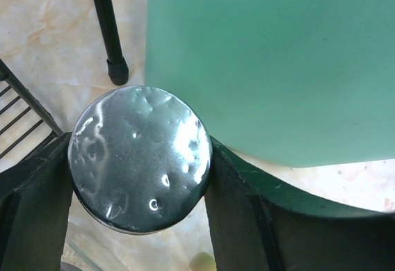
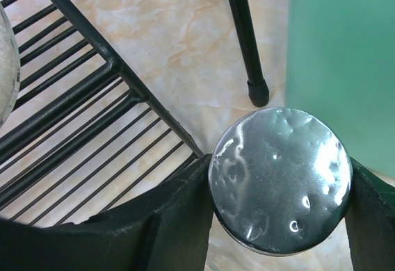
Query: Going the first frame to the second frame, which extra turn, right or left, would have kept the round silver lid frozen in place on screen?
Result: right
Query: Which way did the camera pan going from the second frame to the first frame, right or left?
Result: right
